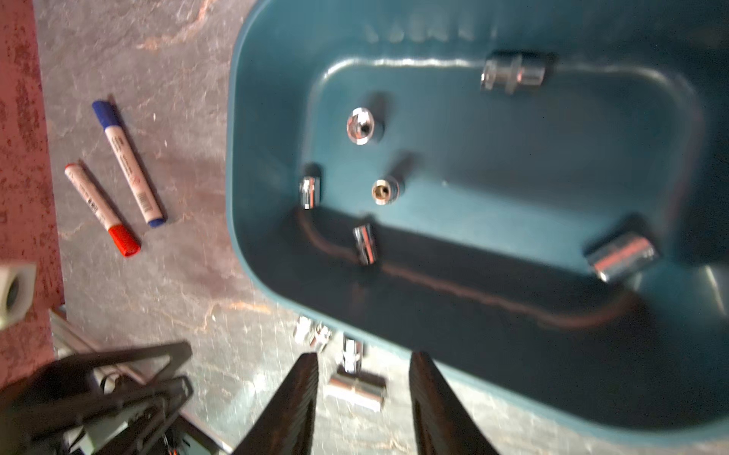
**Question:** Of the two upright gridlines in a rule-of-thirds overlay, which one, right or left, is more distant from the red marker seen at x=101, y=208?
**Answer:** Right

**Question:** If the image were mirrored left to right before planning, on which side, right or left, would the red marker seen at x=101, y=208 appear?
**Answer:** Right

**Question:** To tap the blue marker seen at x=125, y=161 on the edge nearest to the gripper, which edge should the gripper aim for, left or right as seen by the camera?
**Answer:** Right

